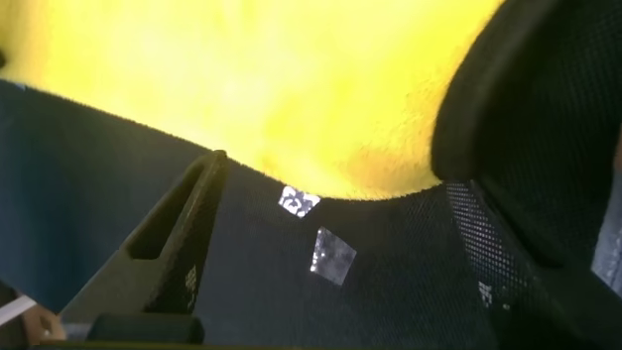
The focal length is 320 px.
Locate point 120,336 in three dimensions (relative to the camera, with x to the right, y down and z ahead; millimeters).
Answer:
(-36, 31, 60)

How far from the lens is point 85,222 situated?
226 mm

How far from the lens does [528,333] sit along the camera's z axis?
80 millimetres

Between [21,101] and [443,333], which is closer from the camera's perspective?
[443,333]

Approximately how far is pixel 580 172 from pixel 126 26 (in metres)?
0.20

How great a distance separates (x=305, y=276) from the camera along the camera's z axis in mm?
167

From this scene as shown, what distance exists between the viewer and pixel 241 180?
0.16 meters

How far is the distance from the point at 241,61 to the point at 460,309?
0.14 m

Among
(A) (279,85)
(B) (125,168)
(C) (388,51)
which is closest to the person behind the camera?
(C) (388,51)

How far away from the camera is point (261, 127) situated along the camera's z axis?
0.14 metres

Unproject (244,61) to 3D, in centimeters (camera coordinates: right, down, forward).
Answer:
(-2.8, -4.8, 13.6)

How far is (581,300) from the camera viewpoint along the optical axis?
0.07m

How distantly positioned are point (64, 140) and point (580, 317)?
0.27 metres

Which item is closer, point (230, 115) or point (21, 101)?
point (230, 115)

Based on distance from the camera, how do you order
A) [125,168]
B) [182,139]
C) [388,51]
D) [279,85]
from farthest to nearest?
[125,168], [182,139], [279,85], [388,51]

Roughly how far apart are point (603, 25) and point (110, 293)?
0.493ft

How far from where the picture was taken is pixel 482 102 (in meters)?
0.11

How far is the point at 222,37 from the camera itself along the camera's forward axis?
137 millimetres

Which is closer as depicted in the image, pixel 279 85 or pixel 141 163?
pixel 279 85

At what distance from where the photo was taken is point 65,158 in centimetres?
21.3

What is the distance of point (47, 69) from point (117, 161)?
66 millimetres

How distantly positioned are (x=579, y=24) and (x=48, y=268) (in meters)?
0.37

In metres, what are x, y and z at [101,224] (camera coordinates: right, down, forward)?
(-0.145, 0.034, 0.219)
